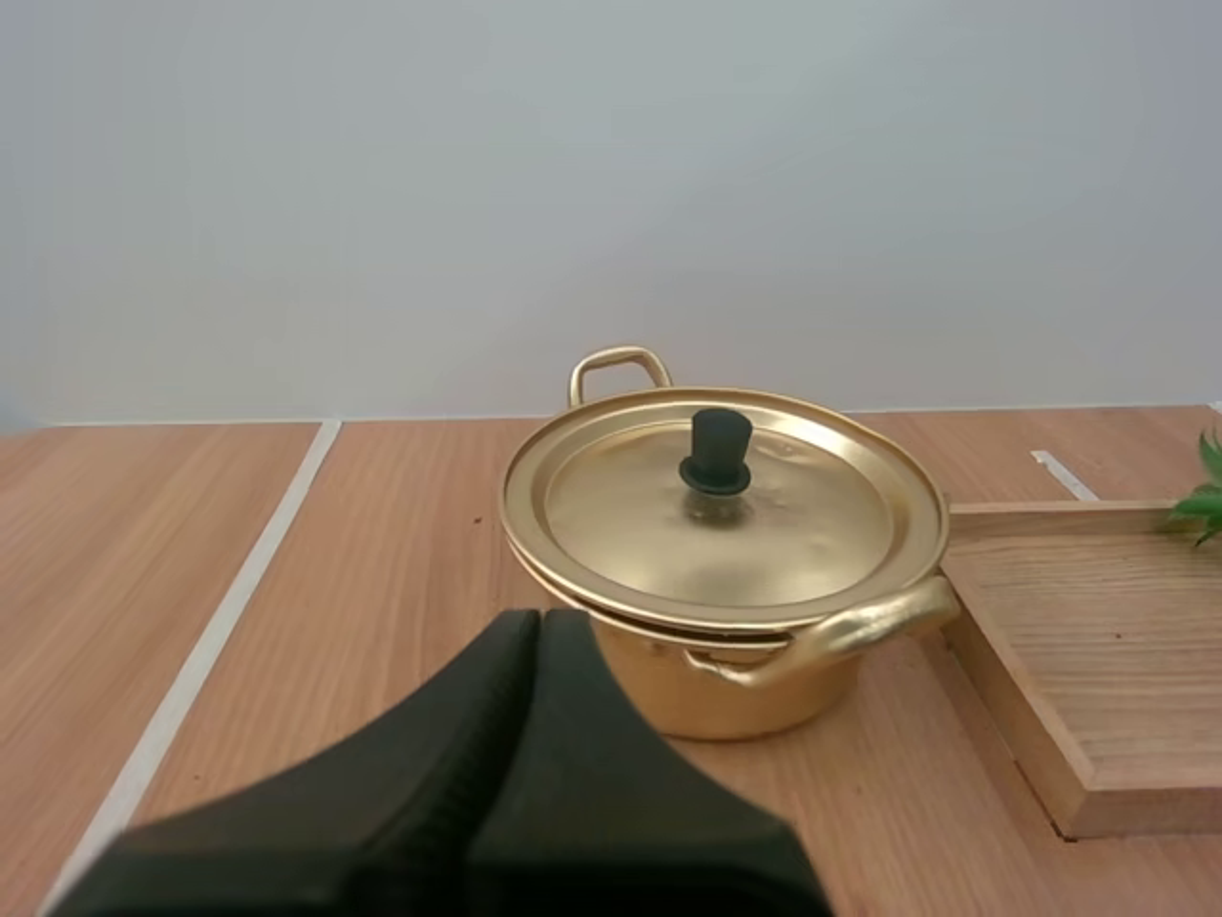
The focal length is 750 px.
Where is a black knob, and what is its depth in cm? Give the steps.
Position in the image: (715, 469)
Endpoints: (714, 493), (717, 409)
Apparent size = sqrt((717 - 714)^2 + (493 - 409)^2) = 84 px
Actual size: about 3.1 cm
Distance = focal length * actual size / apparent size = 750 * 3.1 / 84 = 27.7 cm
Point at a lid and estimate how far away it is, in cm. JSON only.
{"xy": [715, 511], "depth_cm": 26.9}
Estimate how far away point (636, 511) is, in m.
0.272
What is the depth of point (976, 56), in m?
0.398
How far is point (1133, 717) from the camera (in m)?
0.272
